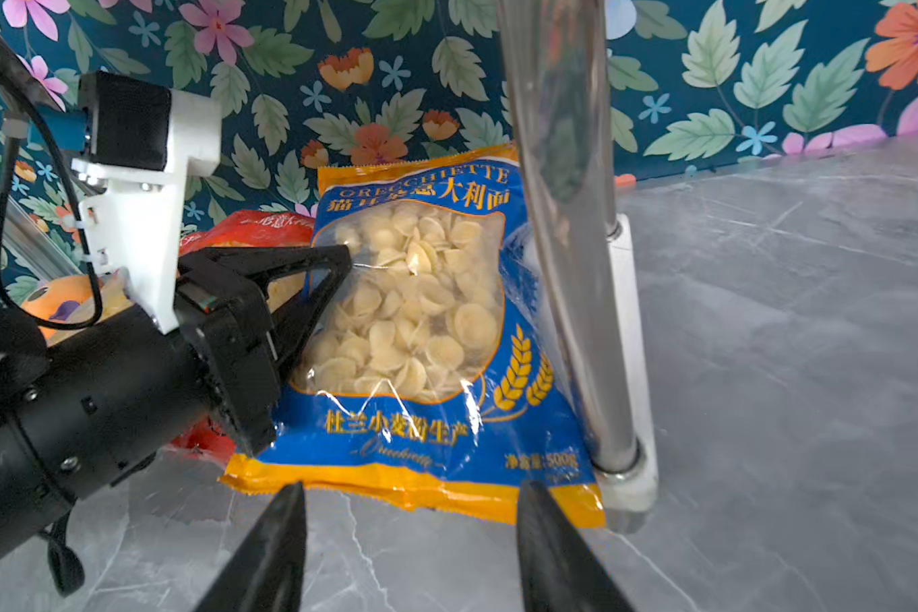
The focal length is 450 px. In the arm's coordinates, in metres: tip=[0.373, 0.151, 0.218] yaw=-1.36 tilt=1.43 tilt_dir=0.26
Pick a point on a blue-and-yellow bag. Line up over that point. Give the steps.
Blue-and-yellow bag: at (430, 310)
Going straight down, the gripper lands: below the picture
Gap right in the picture ≈ -0.009 m
Gap up in the picture ≈ 0.135 m
Picture right, in the arm's axes = (cos(yaw), sin(yaw)) = (cos(-1.36), sin(-1.36)) = (0.209, -0.978)
Picture up, in the arm's axes = (-sin(yaw), cos(yaw)) = (0.978, 0.209)
Move = gap right * picture right + gap up * picture up = -0.009 * (0.209, -0.978) + 0.135 * (0.978, 0.209) = (0.130, 0.037) m
Target = tip + move = (0.373, 0.151) + (0.130, 0.037) = (0.503, 0.188) m
Distance to move = sqrt(0.130^2 + 0.037^2) = 0.135 m
Lined up to begin with (within 0.02 m)? 0.135 >= 0.02, so no
